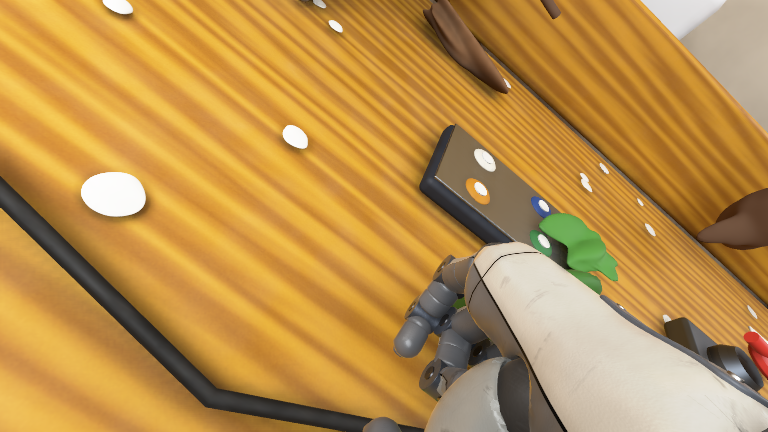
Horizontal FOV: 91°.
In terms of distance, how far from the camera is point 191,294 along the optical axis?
23.0 cm

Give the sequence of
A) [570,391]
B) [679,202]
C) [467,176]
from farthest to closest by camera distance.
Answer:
[679,202] → [467,176] → [570,391]

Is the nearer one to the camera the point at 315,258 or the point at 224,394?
the point at 224,394

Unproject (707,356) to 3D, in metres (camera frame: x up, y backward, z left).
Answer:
(-0.194, -0.524, -0.447)

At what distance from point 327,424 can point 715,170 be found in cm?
100.9

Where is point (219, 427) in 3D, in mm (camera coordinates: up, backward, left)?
(-113, -203, 88)

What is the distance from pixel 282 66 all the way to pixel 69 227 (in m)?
0.26

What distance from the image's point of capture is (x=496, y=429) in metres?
0.09

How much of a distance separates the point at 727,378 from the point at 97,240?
27.2cm

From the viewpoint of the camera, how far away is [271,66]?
38.9cm

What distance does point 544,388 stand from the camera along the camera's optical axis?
0.08 metres

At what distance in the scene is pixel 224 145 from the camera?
0.30 meters

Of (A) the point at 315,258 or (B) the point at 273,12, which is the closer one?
(A) the point at 315,258

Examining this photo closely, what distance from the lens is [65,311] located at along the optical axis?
193mm

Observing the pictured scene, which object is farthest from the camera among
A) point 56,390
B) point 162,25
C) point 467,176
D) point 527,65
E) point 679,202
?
point 679,202

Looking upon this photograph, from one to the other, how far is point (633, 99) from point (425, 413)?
0.82 metres

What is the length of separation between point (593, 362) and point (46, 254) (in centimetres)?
25.4

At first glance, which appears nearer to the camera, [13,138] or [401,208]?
[13,138]

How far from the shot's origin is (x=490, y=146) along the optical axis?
22.80 inches

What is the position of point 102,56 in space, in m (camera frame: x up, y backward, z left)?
(0.120, -0.284, 0.211)

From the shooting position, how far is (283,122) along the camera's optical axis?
1.164 ft

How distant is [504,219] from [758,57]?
1408 mm

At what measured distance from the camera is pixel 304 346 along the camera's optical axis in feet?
0.83
